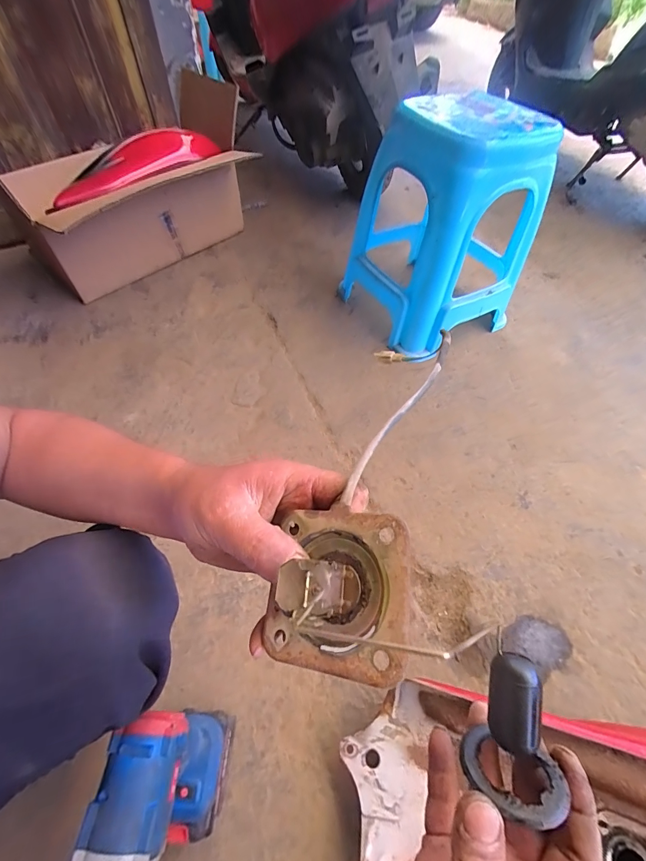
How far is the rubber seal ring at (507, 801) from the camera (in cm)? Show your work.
Edge pixels: (459, 753), (570, 806)
True span: about 6.8 cm
Span in the image = sqrt((570 - 459)^2 + (806 - 753)^2) = 123 px
Focal length: about 360 px
Distance from the camera = focal length * true span / span in the image = 360 * 6.8 / 123 = 19.9 cm
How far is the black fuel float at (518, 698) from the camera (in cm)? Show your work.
Edge pixels: (517, 654), (512, 754)
True span: about 5.8 cm
Span in the image = sqrt((517 - 512)^2 + (754 - 654)^2) = 100 px
Distance from the camera = focal length * true span / span in the image = 360 * 5.8 / 100 = 20.9 cm
